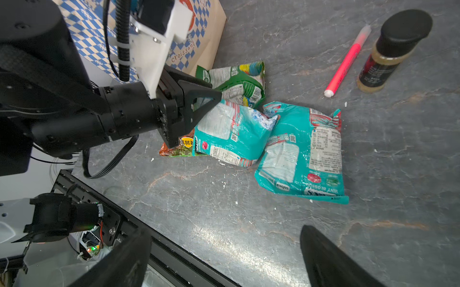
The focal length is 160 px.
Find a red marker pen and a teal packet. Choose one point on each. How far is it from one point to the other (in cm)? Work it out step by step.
Red marker pen: pixel (355, 49), depth ≈ 27.8 cm
Teal packet: pixel (299, 169), depth ≈ 24.8 cm
Gap across the image ≈ 22.1 cm
Depth gap = 27.8 − 24.8 = 3.0 cm
Total distance = √(gap across the image² + depth gap²) = √(22.1² + 3.0²) = 22.3 cm
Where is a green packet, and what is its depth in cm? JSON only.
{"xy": [240, 81], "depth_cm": 30.3}
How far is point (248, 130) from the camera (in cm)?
25.1
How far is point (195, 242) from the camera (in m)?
0.32
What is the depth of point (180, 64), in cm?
30.6
